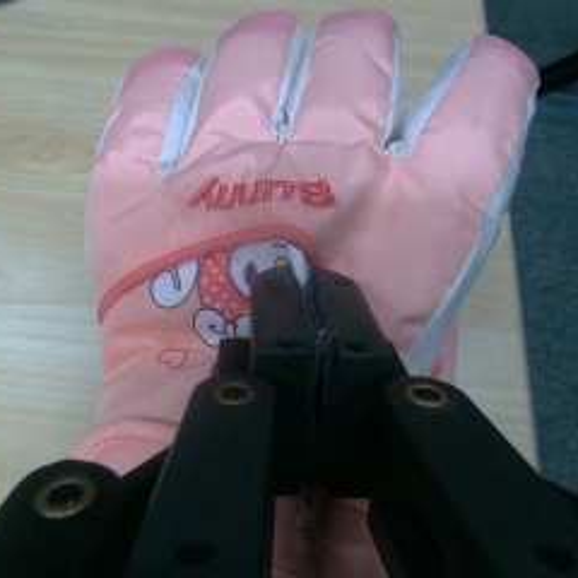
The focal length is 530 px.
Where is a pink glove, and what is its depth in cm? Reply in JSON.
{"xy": [268, 164], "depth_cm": 14.1}
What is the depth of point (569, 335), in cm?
84.6
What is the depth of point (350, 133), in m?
0.14
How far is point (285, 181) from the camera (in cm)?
13.3
